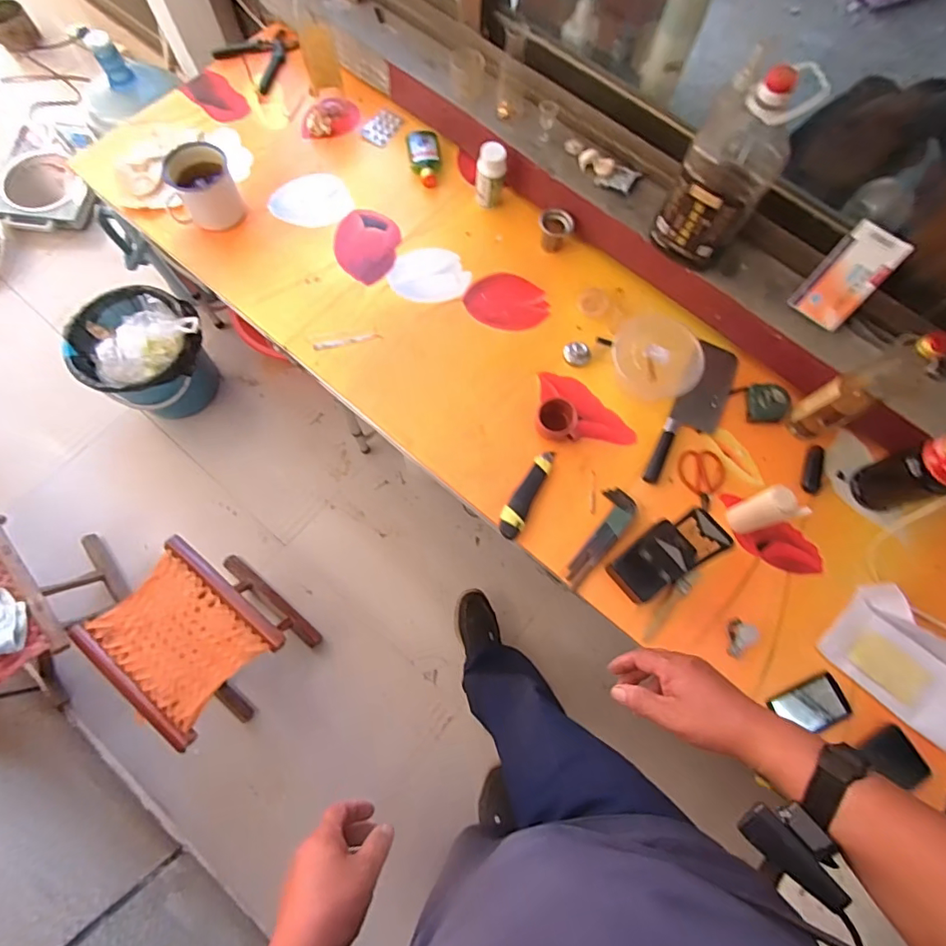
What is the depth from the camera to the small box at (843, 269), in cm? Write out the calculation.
Edges: (889, 232), (808, 320)
True size across the view ≈ 18.5 cm
Apparent size = √((889 − 808)² + (320 − 232)²) = 120 px
Focal length ≈ 490 px
Distance = focal length × true size ÷ apparent size = 490 × 18.5 ÷ 120 = 75.5 cm
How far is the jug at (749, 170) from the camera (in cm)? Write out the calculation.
Edges: (808, 62), (685, 265)
True size across the view ≈ 33.9 cm
Apparent size = √((808 − 685)² + (265 − 62)²) = 237 px
Distance = focal length × true size ÷ apparent size = 490 × 33.9 ÷ 237 = 70.1 cm
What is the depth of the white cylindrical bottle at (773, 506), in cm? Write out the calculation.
Edges: (727, 522), (798, 498)
True size across the view ≈ 11.1 cm
Apparent size = √((798 − 727)² + (522 − 498)²) = 75 px
Distance = focal length × true size ÷ apparent size = 490 × 11.1 ÷ 75 = 72.5 cm
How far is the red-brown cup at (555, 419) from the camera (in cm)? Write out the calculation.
Edges: (557, 397), (557, 441)
True size across the view ≈ 7.2 cm
Apparent size = 441 − 397 = 44 px
Distance = focal length × true size ÷ apparent size = 490 × 7.2 ÷ 44 = 80.2 cm
